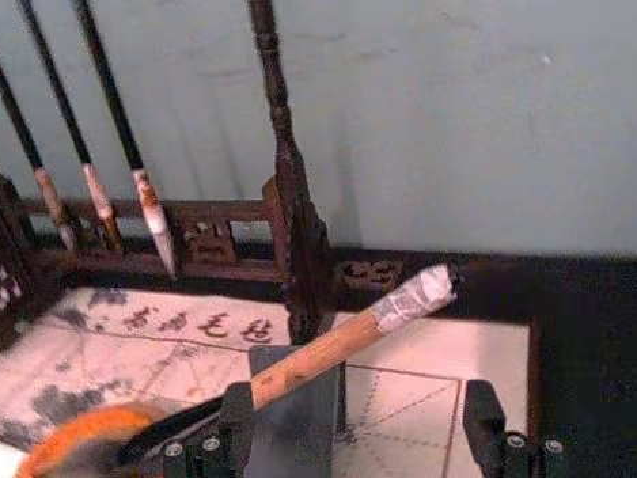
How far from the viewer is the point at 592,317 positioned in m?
0.354

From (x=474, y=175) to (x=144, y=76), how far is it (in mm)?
295

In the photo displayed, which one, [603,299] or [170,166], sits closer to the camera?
[603,299]

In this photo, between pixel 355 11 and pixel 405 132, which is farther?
pixel 405 132

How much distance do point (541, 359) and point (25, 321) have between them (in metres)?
0.404

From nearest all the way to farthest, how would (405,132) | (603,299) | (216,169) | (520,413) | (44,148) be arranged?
(520,413) → (603,299) → (405,132) → (216,169) → (44,148)

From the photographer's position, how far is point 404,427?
0.305 m

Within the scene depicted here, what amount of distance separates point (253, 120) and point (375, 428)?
27.1cm

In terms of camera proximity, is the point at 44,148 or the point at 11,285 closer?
the point at 11,285

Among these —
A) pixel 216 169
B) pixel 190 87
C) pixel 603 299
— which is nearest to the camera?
pixel 603 299

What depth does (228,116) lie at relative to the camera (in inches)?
18.15

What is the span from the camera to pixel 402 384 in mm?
331

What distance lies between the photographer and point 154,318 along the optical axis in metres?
0.434

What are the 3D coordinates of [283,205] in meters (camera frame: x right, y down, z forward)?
(-0.021, -0.020, 0.327)

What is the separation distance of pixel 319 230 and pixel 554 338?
0.170 metres

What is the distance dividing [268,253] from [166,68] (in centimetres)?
18.3

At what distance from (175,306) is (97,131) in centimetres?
20.2

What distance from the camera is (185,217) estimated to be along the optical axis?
0.362 meters

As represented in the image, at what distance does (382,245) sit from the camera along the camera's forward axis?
480 mm

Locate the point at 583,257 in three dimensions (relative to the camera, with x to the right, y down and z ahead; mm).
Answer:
(208, 14, 413)

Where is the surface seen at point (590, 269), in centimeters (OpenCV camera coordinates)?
(20.6, 2.3, 39.8)

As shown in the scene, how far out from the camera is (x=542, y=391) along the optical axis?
1.010ft

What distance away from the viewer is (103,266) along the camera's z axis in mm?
412
